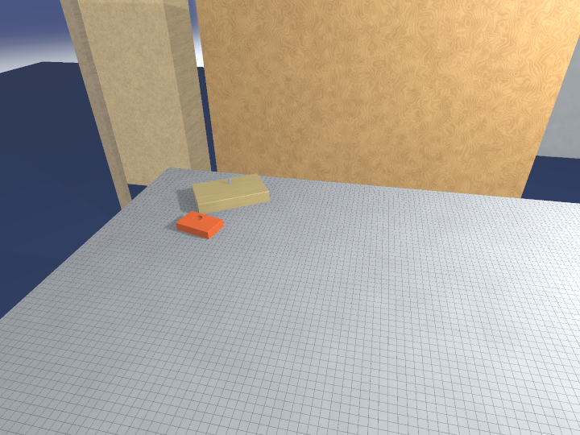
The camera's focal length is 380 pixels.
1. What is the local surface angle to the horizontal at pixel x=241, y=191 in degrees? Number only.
0
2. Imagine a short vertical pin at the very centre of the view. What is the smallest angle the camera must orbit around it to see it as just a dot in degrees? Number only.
57
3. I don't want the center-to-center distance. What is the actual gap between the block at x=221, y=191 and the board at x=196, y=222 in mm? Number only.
13
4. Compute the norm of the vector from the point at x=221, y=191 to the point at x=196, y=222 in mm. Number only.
103
